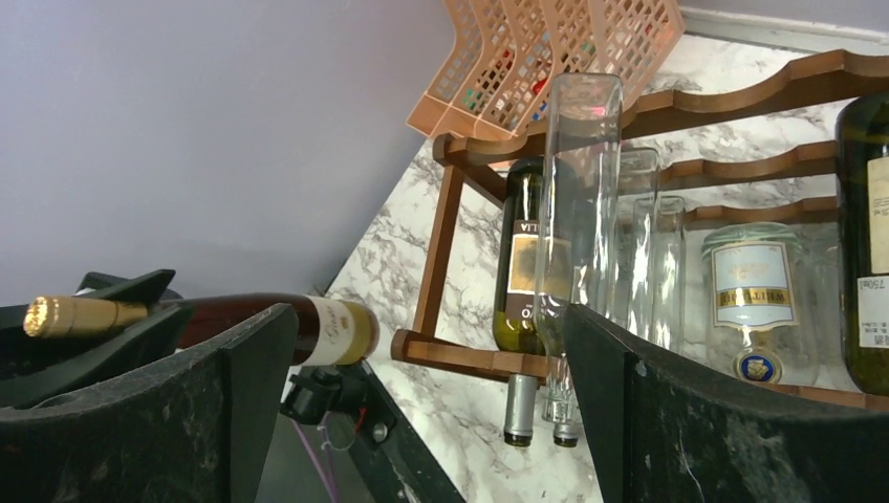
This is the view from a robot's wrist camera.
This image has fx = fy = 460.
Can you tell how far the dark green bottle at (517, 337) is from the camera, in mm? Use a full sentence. From the lens, the dark green bottle at (517, 337) is about 443 mm away.
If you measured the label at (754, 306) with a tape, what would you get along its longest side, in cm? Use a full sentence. From one end to the other, the label at (754, 306) is roughly 8.4 cm.
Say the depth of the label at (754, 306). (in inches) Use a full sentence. The label at (754, 306) appears at a camera distance of 16.0 in.
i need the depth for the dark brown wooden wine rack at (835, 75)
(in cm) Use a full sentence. The dark brown wooden wine rack at (835, 75) sits 27.7 cm from the camera.
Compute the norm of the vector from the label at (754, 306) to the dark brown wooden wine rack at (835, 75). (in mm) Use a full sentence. The vector from the label at (754, 306) to the dark brown wooden wine rack at (835, 75) has a length of 207 mm.
